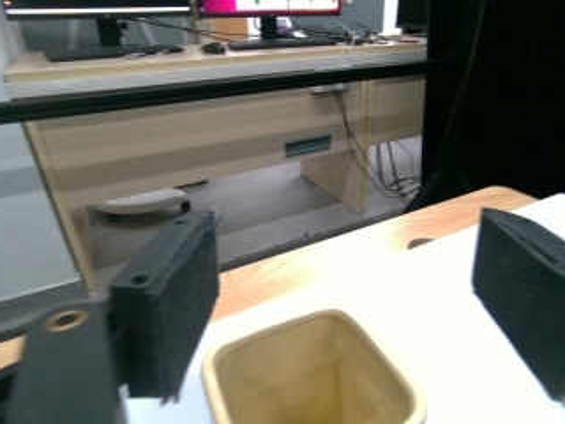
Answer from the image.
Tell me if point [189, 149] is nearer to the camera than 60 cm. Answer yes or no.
No
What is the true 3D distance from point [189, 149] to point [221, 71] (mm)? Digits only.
291
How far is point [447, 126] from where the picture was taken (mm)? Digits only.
1424
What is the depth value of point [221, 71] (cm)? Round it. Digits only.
130
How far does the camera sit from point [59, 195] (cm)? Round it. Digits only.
126
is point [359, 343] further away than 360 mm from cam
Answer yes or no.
No
